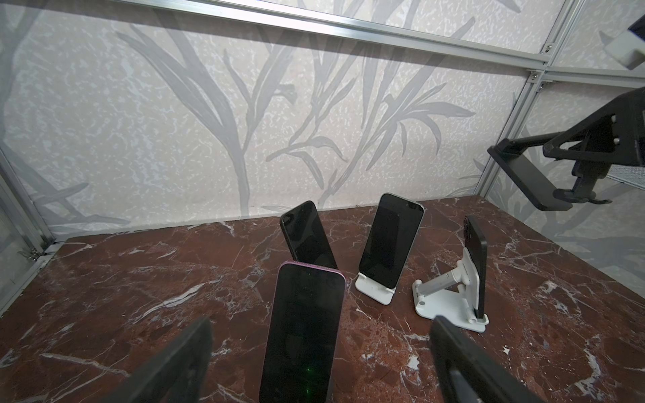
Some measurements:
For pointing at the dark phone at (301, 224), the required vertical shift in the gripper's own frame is down.
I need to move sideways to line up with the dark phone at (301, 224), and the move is 29 mm to the left.
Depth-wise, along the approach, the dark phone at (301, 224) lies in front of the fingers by 216 mm.
